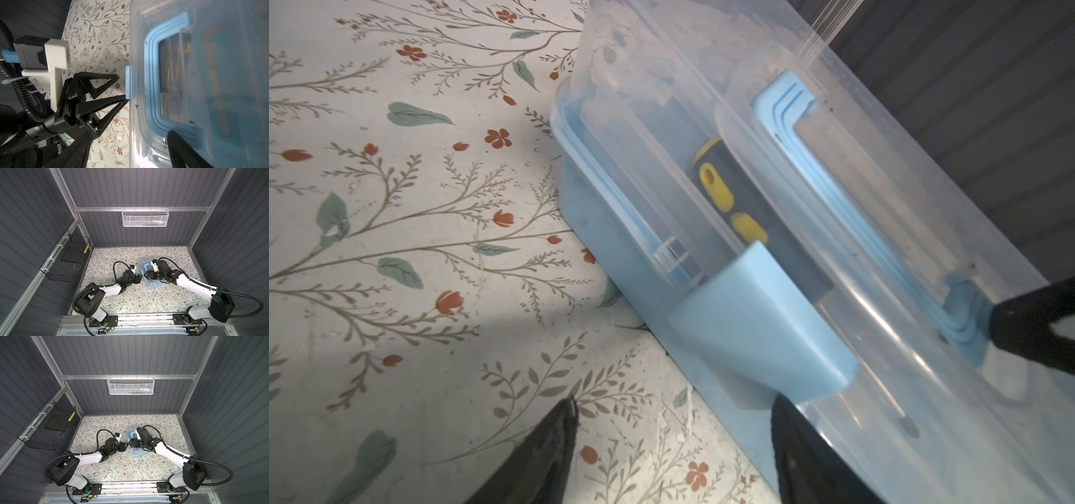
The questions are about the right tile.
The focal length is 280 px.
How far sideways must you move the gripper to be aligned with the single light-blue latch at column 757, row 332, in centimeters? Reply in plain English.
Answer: The sideways correction needed to align the end effector with the single light-blue latch at column 757, row 332 is 2.8 centimeters right.
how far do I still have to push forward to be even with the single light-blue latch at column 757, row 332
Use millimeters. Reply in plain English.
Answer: Moving straight along its axis, the tool tip reaches the level of the single light-blue latch at column 757, row 332 after 9 millimeters.
